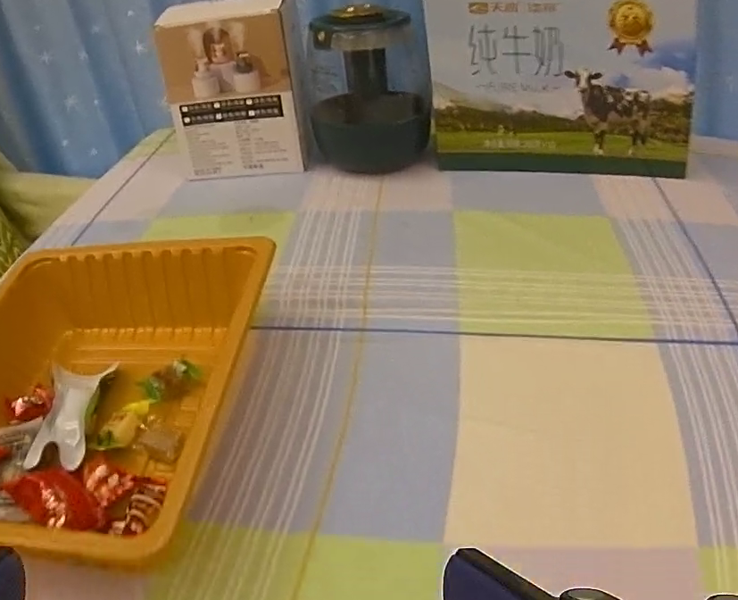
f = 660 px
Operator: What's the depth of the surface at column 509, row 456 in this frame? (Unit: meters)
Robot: 0.381 meters
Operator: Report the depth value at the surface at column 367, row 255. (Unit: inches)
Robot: 22.1 inches
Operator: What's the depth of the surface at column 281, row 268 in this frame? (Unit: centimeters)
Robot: 55.4 centimeters
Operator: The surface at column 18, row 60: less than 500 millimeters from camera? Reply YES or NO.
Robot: NO
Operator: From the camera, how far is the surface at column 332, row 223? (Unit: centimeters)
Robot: 60.9 centimeters
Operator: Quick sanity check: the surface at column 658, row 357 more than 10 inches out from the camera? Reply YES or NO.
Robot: YES
